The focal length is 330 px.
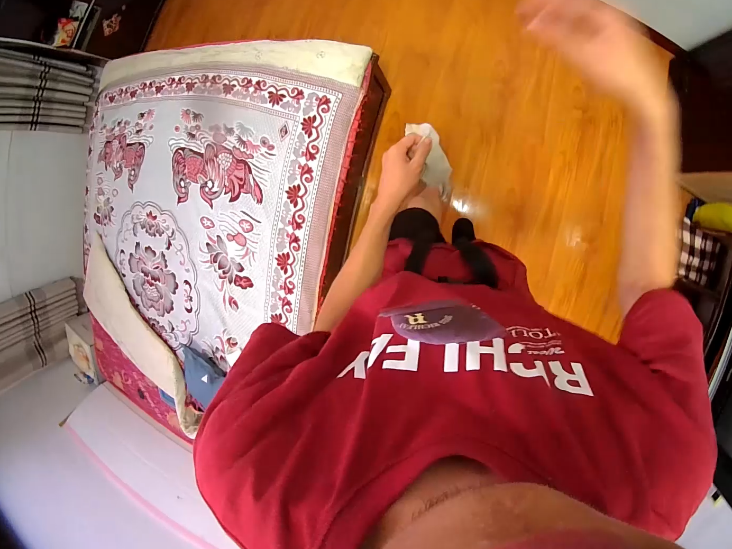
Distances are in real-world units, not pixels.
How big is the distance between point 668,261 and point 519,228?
3.659 ft

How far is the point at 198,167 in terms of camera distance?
3.508 ft

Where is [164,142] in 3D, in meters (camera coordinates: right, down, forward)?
(-0.845, -0.501, 1.050)

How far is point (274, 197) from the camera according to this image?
1040mm

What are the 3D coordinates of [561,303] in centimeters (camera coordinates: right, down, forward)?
(90.6, 14.9, 131.8)

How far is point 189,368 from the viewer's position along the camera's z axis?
1.180 metres

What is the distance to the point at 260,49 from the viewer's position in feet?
2.870

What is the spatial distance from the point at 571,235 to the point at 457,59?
93.4 centimetres

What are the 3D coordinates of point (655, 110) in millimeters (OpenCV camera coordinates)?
(242, -140, 166)

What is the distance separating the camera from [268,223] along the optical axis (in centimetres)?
107.0

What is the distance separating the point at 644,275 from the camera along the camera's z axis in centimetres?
25.6

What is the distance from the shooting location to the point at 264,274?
1118 mm

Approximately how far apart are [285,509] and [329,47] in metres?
1.097

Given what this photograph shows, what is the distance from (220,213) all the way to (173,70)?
2.118ft

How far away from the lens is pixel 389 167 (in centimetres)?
49.9

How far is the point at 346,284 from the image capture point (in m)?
0.468
